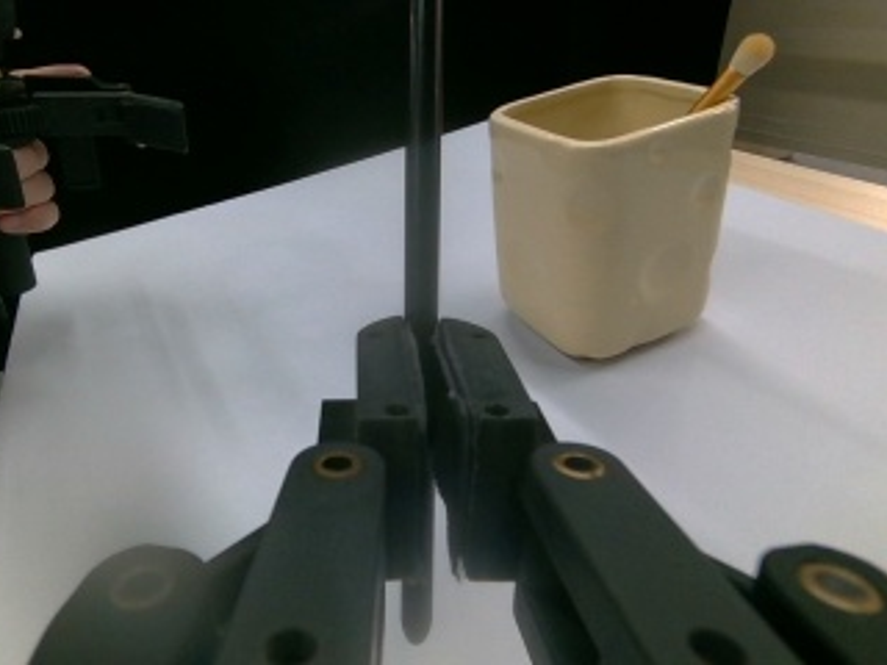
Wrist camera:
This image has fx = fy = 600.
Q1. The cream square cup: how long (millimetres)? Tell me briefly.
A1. 138 mm, roughly.

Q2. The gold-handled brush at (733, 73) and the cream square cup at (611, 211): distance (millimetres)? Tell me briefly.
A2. approx 72 mm

